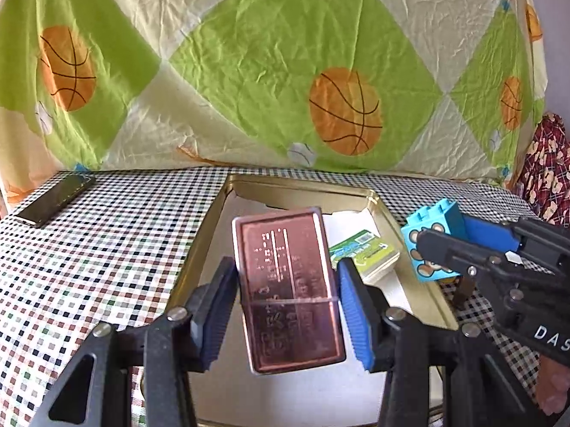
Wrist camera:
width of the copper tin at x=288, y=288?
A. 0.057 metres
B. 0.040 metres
B
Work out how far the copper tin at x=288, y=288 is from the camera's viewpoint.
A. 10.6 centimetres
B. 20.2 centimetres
A
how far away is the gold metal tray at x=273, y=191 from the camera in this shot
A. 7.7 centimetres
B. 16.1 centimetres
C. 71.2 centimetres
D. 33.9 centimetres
D
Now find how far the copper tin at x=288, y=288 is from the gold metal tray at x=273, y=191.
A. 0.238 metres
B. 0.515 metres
A
